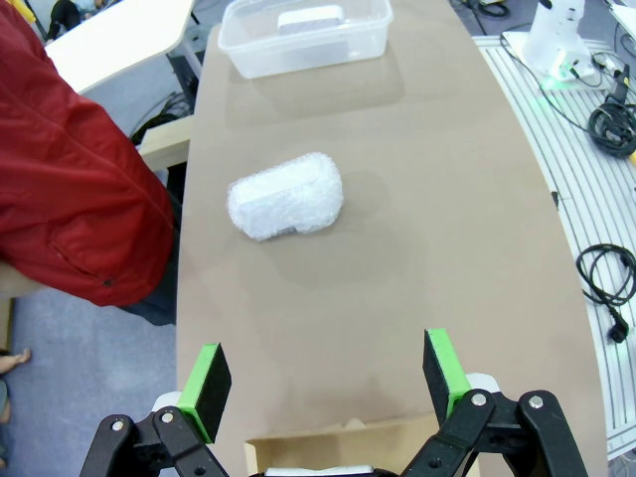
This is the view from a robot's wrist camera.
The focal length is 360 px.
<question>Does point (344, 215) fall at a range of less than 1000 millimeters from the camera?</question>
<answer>yes</answer>
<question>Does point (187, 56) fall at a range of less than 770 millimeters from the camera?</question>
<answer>no</answer>
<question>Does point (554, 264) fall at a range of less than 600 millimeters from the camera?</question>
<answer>yes</answer>
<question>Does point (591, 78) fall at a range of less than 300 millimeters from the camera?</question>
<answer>no</answer>
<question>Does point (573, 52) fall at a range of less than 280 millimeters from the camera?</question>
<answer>no</answer>
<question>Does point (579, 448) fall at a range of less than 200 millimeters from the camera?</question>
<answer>no</answer>
